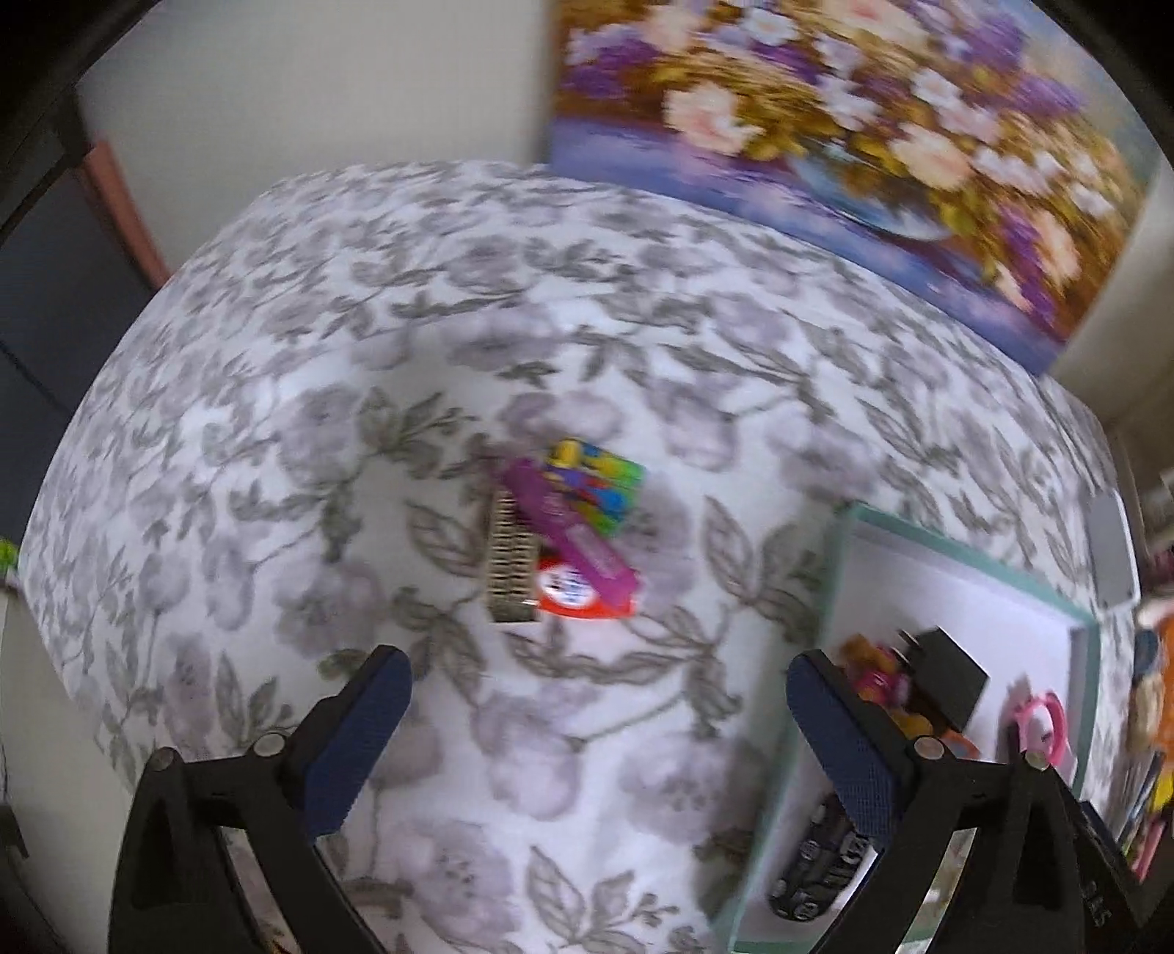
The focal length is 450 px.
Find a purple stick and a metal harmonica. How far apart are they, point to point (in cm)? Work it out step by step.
Purple stick: at (566, 544), depth ≈ 18.6 cm
Metal harmonica: at (511, 566), depth ≈ 18.0 cm
Offset in the image plane ≈ 2.4 cm
Depth offset = 18.6 − 18.0 = 0.6 cm
Total distance = √(offset in the image plane² + depth offset²) = √(2.4² + 0.6²) = 2.5 cm
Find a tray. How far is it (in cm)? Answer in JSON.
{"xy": [969, 562], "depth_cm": 19.8}
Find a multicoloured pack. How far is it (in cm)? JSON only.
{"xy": [602, 478], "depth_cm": 20.1}
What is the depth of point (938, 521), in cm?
22.8
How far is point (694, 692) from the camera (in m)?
0.194
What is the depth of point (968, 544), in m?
0.223
